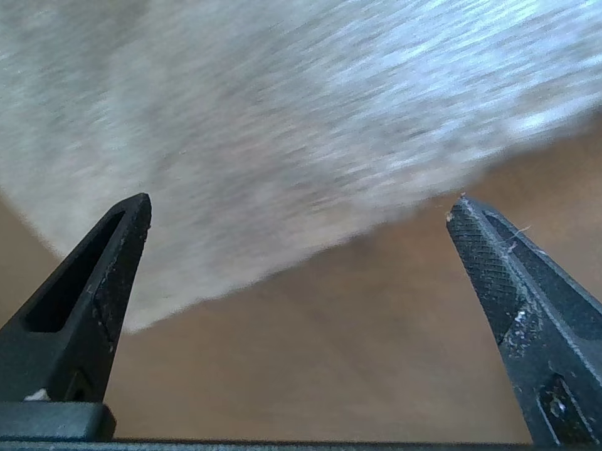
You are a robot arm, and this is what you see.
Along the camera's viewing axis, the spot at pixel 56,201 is 27.4 centimetres out.
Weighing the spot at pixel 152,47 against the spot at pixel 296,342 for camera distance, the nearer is the spot at pixel 152,47.
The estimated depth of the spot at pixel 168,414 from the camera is 42.0 centimetres.
